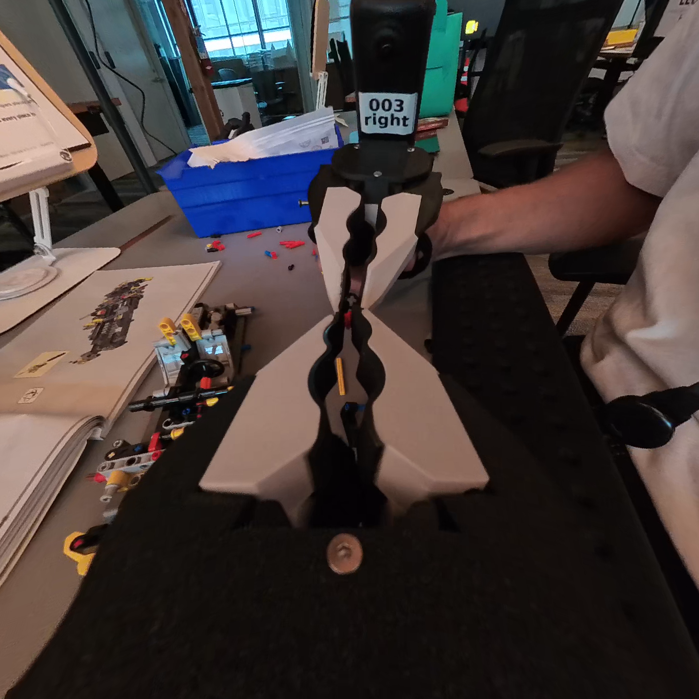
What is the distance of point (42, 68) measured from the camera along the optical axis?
3.004 m

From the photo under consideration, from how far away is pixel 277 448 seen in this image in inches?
2.83

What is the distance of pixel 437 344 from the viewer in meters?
0.248

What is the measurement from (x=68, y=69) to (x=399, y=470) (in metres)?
5.400

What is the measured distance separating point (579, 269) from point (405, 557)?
40.8cm

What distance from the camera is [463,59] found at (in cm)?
441.2

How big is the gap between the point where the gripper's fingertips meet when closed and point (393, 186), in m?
0.112

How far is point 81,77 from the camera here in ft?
10.956

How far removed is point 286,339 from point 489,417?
236 mm

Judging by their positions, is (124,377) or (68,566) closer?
(68,566)

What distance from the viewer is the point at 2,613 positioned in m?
0.156

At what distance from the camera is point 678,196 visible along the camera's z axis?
0.683ft

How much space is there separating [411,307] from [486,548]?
0.897 ft

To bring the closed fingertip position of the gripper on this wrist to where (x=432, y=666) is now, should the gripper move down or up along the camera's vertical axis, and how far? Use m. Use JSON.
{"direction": "down", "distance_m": 0.056}

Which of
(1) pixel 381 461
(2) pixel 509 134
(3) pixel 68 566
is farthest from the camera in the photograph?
(2) pixel 509 134

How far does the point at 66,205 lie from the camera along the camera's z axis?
299.7cm

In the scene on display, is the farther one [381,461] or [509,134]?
[509,134]

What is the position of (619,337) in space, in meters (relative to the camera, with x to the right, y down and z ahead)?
(0.228, -0.010, 0.248)

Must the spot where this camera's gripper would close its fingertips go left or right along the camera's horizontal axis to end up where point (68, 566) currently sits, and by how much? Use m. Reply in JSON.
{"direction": "left", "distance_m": 0.162}

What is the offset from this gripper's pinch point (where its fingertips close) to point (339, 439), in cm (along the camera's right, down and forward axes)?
(-0.7, 7.8, 5.5)

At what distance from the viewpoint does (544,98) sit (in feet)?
2.961

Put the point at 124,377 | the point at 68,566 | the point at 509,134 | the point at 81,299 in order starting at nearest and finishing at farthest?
1. the point at 68,566
2. the point at 124,377
3. the point at 81,299
4. the point at 509,134

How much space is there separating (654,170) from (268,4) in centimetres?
736.3

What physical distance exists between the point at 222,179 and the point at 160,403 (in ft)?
1.224

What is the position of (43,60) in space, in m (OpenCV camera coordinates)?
(-3.140, -2.961, 3.009)

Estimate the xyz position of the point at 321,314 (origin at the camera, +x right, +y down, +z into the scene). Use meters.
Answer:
(-0.030, -0.038, 0.316)

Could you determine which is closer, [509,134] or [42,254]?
[42,254]
